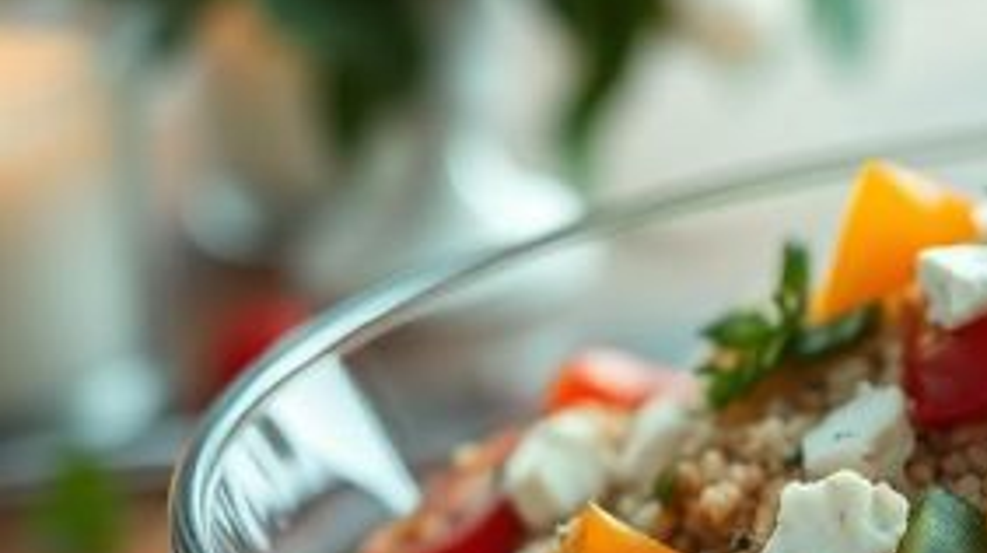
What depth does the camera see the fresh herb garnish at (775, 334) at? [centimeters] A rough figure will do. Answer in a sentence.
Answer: The fresh herb garnish at (775, 334) sits 62 cm from the camera.
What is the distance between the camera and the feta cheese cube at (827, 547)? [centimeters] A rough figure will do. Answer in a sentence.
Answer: In this image, the depth of the feta cheese cube at (827, 547) is roughly 56 cm.
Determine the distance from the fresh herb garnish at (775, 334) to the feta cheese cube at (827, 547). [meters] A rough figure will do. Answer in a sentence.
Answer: Going straight from the fresh herb garnish at (775, 334) to the feta cheese cube at (827, 547) covers 0.07 m.
